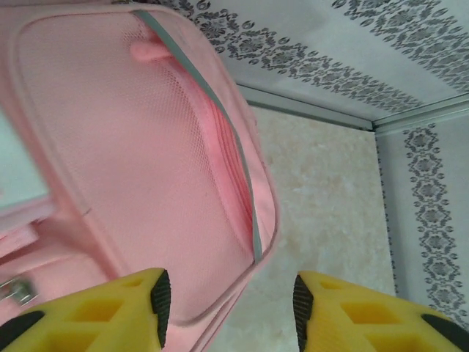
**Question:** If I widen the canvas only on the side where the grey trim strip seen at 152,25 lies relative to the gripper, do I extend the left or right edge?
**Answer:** Left.

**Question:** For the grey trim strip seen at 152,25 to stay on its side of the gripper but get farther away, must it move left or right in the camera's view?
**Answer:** Left.

